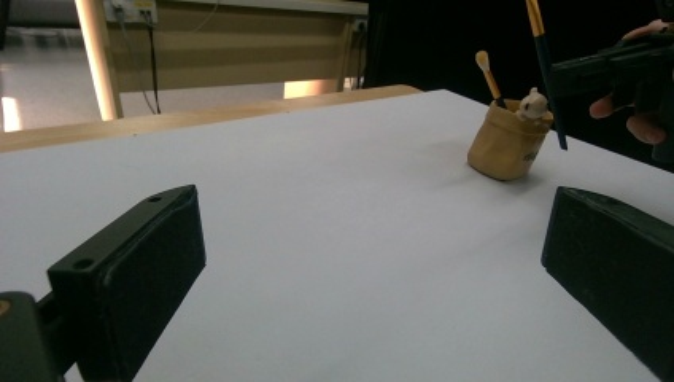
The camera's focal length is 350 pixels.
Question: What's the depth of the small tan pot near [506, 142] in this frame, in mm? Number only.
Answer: 385

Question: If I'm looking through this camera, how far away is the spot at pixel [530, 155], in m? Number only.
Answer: 0.393

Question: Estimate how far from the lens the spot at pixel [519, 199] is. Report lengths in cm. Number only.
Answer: 37.4

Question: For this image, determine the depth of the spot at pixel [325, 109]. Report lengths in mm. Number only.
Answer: 527

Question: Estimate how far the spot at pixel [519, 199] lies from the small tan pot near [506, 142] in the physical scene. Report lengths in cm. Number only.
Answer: 6.5

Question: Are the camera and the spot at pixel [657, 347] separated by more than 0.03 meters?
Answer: yep

